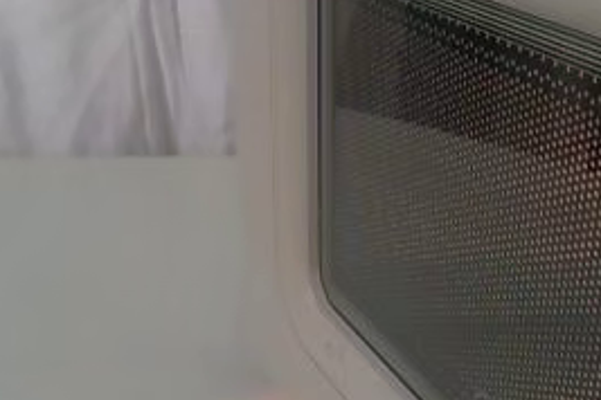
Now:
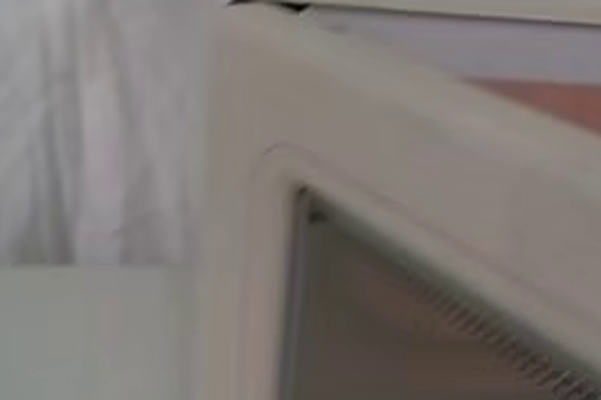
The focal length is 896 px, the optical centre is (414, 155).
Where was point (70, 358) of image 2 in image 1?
[154, 235]
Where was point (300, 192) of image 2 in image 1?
out of view
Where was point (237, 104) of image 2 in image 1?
out of view
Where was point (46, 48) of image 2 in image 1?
out of view
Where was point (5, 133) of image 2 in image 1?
[104, 24]
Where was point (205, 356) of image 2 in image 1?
[252, 189]
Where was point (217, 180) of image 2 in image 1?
out of view
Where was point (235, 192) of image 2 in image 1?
out of view
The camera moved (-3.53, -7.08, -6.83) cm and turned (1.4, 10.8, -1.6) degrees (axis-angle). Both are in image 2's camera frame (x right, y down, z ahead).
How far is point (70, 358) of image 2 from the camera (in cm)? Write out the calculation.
Same point in image 1: (154, 235)
Lens distortion: small
With the camera's turn undone = (154, 235) rotated by (-1.4, -10.8, 1.6) degrees = (-46, 254)
Disparity in x = -46 - 70 = -116 px
Pixels from centre = -46 - 414 = -460 px
Depth = (focal length × move right - pixels from centre × move ahead) / disparity = (896 × (-3.53) - (-460) × (-6.83)) / (-116) = (-3162.88 - 3141.8) / (-116) = -6304.68 / (-116) = 54.4 cm
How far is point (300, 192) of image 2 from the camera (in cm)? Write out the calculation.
Same point in image 1: out of view, so can't triangulate
Depth by eye ≈ 32.5 cm
